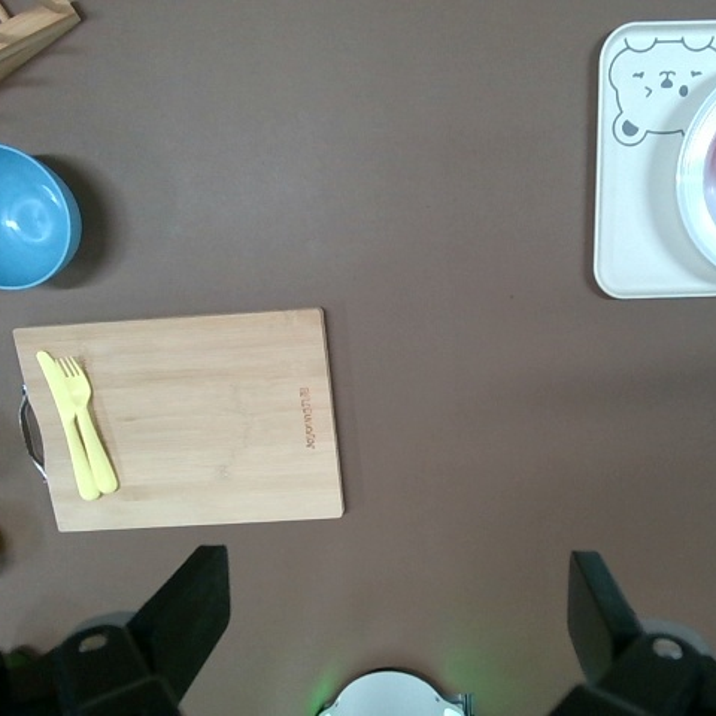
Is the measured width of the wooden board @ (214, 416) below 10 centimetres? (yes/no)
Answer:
No.
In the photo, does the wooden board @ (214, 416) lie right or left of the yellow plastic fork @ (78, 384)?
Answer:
right
